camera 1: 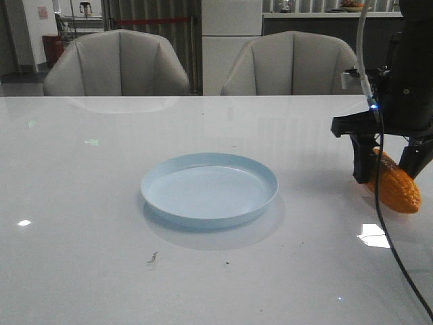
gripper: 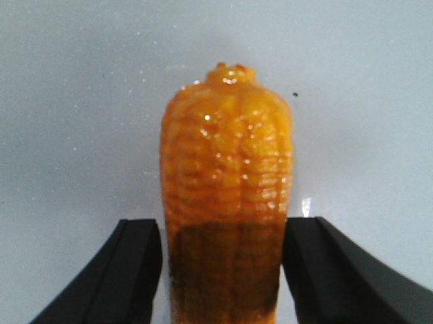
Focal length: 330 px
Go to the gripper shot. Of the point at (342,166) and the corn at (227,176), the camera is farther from the point at (342,166).
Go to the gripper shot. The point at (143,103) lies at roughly 12.9 centimeters from the camera.
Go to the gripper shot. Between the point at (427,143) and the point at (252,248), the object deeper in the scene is the point at (427,143).
